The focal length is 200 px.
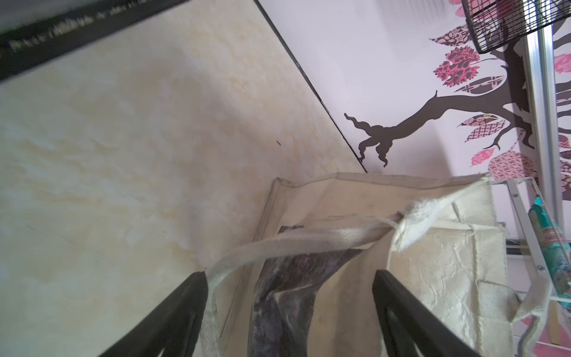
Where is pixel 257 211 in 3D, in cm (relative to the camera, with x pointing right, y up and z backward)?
(-5.5, -6.7, -35.5)

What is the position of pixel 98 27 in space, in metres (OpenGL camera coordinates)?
(-0.245, 0.171, -0.256)

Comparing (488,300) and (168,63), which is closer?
(488,300)

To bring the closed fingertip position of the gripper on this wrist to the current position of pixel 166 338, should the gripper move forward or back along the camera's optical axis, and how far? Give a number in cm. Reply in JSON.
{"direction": "back", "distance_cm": 2.5}

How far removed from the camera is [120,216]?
22.3cm

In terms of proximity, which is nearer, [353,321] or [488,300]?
[353,321]

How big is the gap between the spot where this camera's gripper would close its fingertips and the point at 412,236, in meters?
0.104

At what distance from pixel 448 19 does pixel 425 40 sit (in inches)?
1.84

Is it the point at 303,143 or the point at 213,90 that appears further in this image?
the point at 303,143

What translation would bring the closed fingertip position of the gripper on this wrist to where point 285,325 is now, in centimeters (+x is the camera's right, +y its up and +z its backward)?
(-0.2, -7.8, -8.3)

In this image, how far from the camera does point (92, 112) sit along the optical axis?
0.223 metres

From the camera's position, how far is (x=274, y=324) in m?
0.190

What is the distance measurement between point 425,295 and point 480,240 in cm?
9.5

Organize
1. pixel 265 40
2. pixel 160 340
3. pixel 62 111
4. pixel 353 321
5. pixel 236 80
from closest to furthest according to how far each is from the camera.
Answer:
pixel 160 340, pixel 353 321, pixel 62 111, pixel 236 80, pixel 265 40

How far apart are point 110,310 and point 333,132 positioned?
1.848 ft

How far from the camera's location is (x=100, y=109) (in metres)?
0.229

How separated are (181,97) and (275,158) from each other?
19.1 centimetres

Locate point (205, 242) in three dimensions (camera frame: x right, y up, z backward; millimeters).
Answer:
(-118, -95, -281)

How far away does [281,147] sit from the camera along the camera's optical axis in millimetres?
429

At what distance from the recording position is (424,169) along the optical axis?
2.245ft

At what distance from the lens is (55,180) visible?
19.5 centimetres

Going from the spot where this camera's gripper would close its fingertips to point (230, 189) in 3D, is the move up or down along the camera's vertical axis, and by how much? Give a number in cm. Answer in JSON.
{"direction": "up", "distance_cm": 2.3}

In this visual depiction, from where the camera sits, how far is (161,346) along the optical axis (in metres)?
0.066

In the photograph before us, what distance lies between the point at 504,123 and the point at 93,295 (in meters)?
0.827

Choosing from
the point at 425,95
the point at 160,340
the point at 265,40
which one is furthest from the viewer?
the point at 425,95

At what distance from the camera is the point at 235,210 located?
325 millimetres

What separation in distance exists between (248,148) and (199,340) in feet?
0.869
